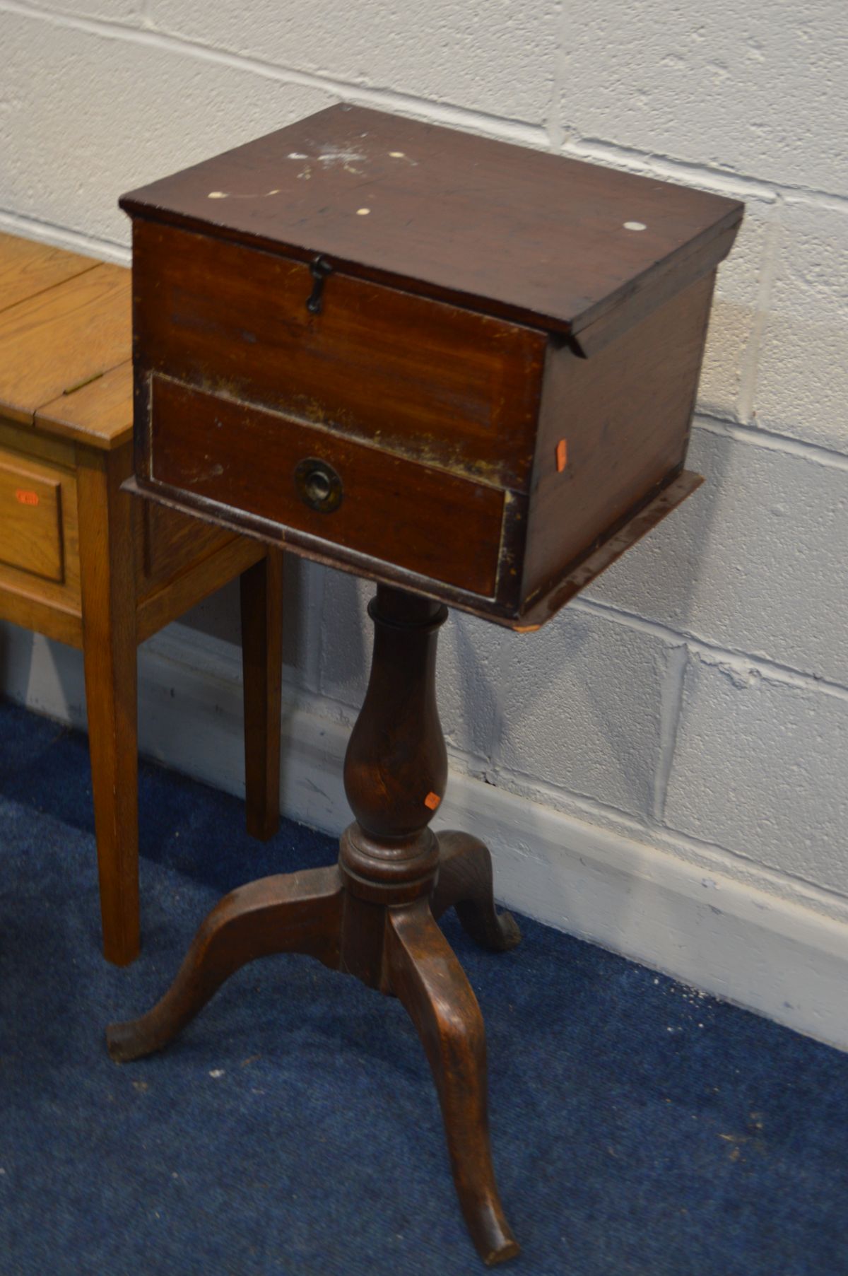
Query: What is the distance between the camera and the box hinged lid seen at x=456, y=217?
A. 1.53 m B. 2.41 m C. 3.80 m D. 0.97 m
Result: A. 1.53 m
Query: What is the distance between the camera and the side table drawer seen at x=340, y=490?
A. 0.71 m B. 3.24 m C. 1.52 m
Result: C. 1.52 m
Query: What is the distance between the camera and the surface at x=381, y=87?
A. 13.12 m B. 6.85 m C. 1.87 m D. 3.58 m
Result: C. 1.87 m
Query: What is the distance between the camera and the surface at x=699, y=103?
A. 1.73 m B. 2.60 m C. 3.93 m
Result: A. 1.73 m
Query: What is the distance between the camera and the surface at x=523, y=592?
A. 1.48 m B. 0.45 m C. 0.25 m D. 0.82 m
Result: A. 1.48 m
